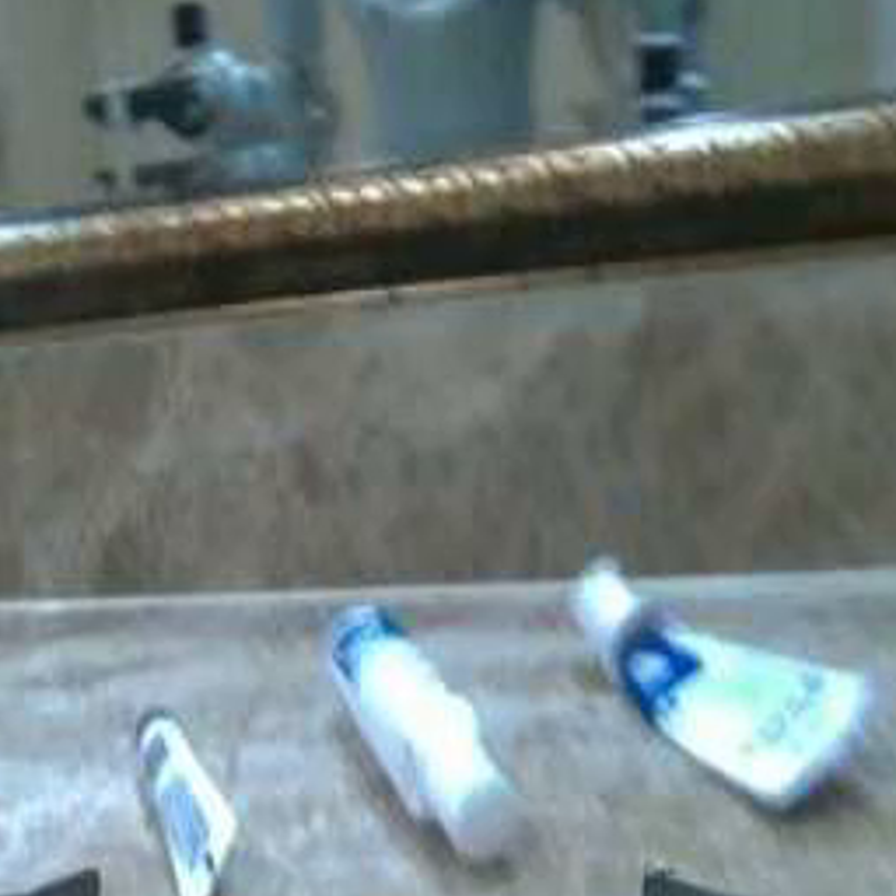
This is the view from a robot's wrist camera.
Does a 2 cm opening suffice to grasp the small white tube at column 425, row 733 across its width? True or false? False
